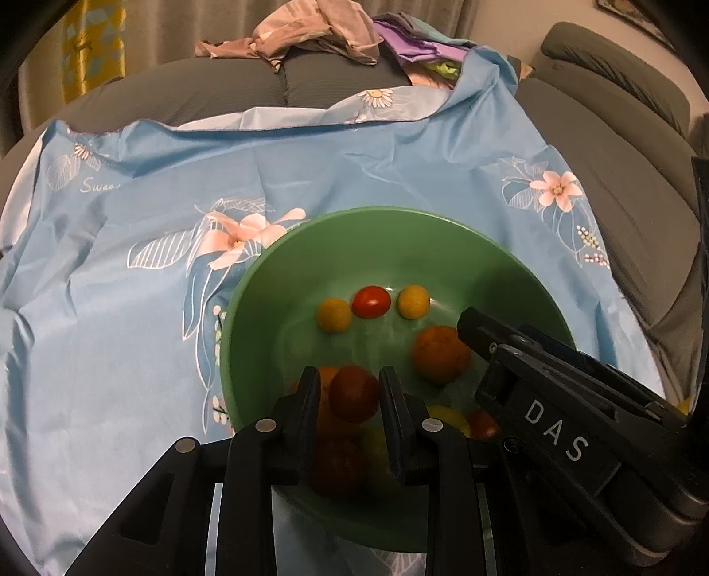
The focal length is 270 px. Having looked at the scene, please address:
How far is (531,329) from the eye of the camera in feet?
0.441

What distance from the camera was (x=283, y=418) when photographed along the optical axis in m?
0.082

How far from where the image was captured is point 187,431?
145mm

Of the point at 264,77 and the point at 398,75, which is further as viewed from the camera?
the point at 398,75

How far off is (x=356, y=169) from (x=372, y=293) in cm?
22.7

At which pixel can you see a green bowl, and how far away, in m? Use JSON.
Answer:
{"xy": [496, 262], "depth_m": 0.184}

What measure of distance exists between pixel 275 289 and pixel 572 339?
19.4cm

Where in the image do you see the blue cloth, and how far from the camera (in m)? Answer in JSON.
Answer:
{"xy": [132, 310], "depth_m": 0.189}

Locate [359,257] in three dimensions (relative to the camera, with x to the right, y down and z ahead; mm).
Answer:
(5, -35, 203)

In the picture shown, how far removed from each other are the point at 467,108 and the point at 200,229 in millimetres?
555

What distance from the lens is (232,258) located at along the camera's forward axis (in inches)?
7.34

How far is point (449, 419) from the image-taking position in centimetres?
14.2

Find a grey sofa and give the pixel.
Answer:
(621, 177)

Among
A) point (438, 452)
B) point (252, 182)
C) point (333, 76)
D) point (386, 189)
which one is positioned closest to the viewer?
point (438, 452)

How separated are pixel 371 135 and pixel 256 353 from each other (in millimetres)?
417

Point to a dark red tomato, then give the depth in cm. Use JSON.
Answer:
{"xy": [354, 394], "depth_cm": 10.5}

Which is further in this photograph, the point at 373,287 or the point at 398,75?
the point at 398,75

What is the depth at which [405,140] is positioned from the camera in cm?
41.2

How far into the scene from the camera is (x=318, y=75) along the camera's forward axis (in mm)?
383

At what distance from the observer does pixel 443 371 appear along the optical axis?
16.8 centimetres

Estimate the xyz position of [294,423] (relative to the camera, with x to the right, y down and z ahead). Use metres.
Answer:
(-0.019, 0.038, 0.079)
